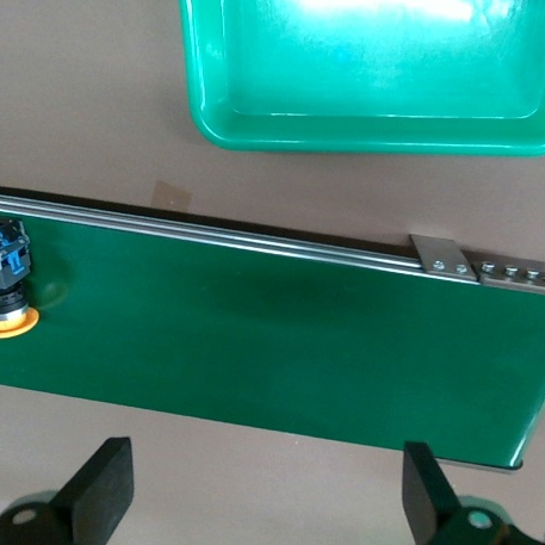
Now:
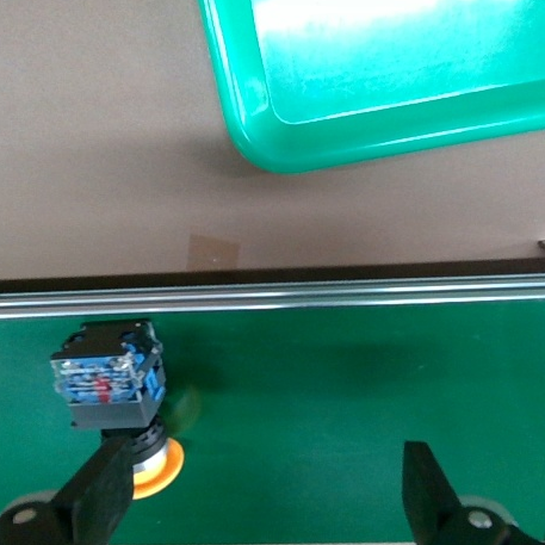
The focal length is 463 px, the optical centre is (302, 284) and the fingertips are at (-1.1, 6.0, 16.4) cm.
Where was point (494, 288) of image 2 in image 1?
[348, 256]
